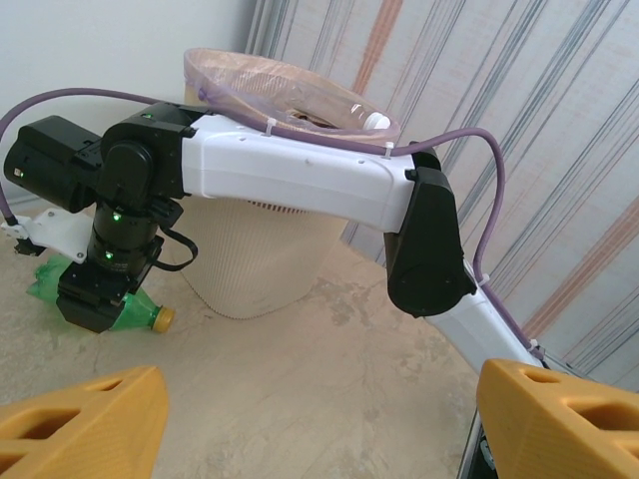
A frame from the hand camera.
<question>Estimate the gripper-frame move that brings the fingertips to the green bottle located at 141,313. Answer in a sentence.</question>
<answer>It's 0.213 m to the left, 0.216 m down and 0.308 m forward.</answer>
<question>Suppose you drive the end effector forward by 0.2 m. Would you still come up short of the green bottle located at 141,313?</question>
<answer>yes</answer>
